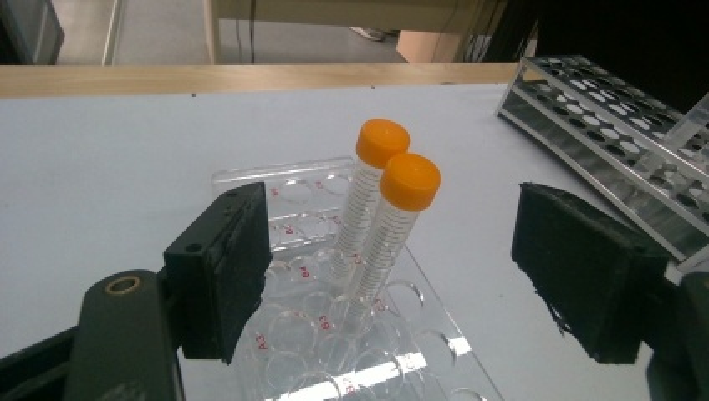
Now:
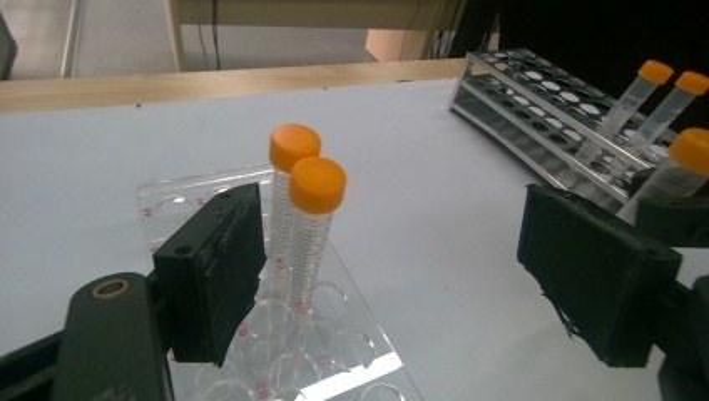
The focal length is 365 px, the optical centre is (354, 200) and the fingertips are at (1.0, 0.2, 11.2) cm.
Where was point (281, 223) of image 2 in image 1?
[356, 218]
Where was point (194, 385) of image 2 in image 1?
[267, 371]
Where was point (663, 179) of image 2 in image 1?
out of view
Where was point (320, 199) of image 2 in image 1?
[415, 196]
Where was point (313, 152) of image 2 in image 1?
[403, 149]
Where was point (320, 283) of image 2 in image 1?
[395, 281]
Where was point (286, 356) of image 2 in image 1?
[366, 353]
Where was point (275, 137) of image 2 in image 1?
[364, 132]
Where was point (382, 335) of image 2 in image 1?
[461, 337]
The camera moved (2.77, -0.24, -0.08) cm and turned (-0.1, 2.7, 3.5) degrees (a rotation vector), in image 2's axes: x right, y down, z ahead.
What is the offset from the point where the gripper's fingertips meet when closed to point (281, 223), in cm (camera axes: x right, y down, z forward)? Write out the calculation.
Match in image 1: (356, 218)
Lens distortion: small
With the camera's turn undone = (356, 218) rotated by (0.1, -2.7, -3.5) degrees = (340, 218)
Shift in x = 340 - 281 = 59 px
Pixels from centre = 340 - 354 = -14 px
Depth = (focal length · move right - pixels from centre · move ahead) / shift = (365 · 2.77 - (-14) · (-0.08)) / 59 = (1011.05 - 1.12) / 59 = 1009.93 / 59 = 17.1 cm
Right of the camera = (x - centre x) · depth / focal length = (281 - 354) · 17.1 / 365 = -3.4 cm
Down from the camera = (y - centre y) · depth / focal length = (223 - 200) · 17.1 / 365 = 1.1 cm
Offset = (right, down, depth) - fingertips = (-3.4, 1.1, 17.1) - (1.0, 0.2, 11.2) = (-4.4, 0.9, 5.9) cm
Would closing now pinch that exact spot? no
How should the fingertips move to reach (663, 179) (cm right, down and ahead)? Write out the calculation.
Match in image 1: out of view, so can't triangulate
Depth ≈ 15.8 cm
Right of the camera = (x - centre x) · depth / focal length = (663 - 354) · 15.8 / 365 = 13.4 cm
Down from the camera = (y - centre y) · depth / focal length = (179 - 200) · 15.8 / 365 = -0.9 cm
Offset = (right, down, depth) - fingertips = (13.4, -0.9, 15.8) - (1.0, 0.2, 11.2) = (12.4, -1.1, 4.6) cm
Would closing now pinch that exact spot? no
